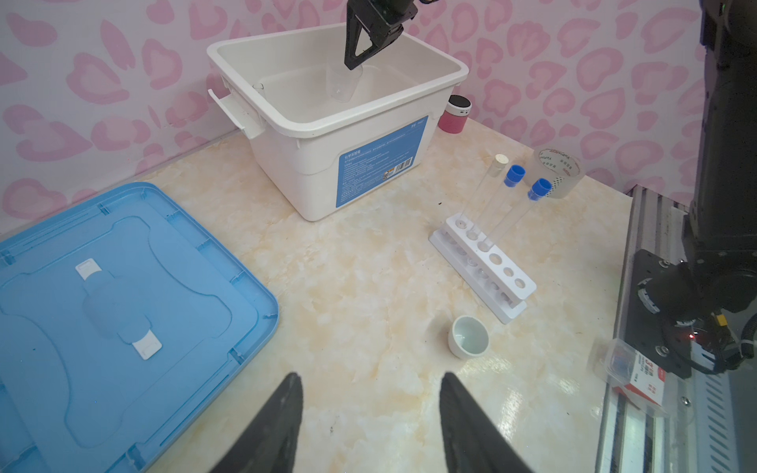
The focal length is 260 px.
Q1. Should someone behind the camera, looking the same way, grab the white holed rack at <500, 283> with their left or right hand if they want to reach across their body?
A1. left

Q2. Suppose a hand presses on the camera-view right side of the blue lid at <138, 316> and shoves it sideways; will the blue lid go away from the gripper or toward the gripper?
A2. away from the gripper

Q3. If the camera swivels sideways, in which direction, left or right, is the blue lid lost before it is ever centred?
A3. right

